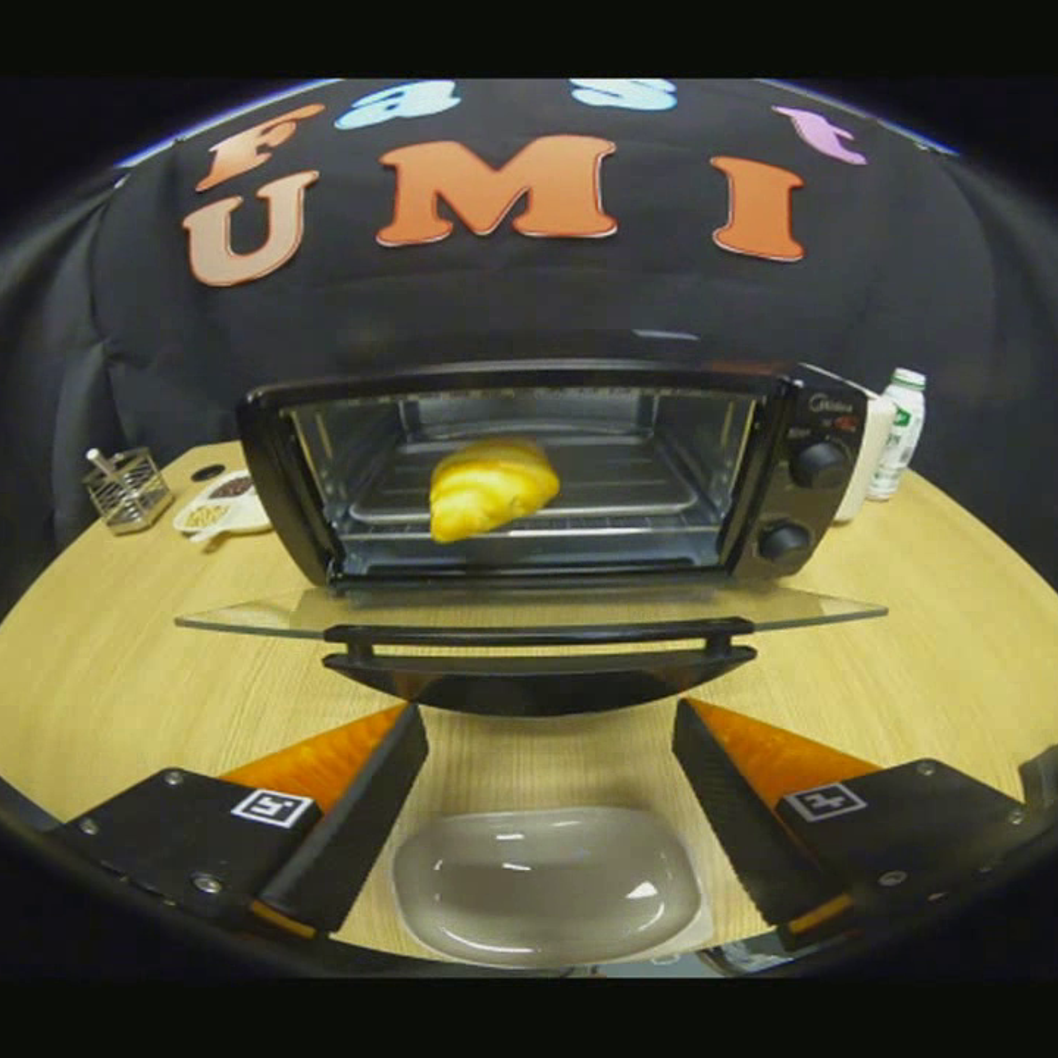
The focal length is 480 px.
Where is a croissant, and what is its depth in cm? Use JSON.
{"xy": [492, 488], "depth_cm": 27.8}
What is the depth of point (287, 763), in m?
0.10
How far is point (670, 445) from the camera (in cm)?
41.0
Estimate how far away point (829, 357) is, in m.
0.78
